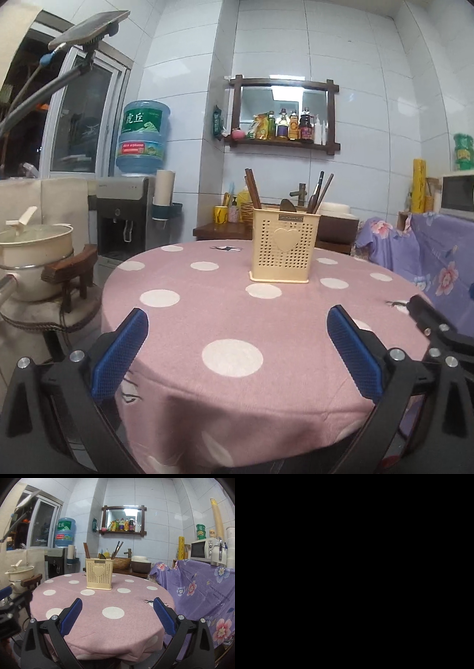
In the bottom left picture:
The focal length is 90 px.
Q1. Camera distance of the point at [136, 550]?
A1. Roughly 1392 mm.

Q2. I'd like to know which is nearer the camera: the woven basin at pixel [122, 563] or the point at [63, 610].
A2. It looks like the point at [63, 610] is nearer.

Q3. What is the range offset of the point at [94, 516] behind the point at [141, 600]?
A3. Approximately 790 mm.

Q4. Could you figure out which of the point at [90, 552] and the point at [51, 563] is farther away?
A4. The point at [90, 552], by depth.

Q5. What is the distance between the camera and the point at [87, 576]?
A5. It's 443 mm away.

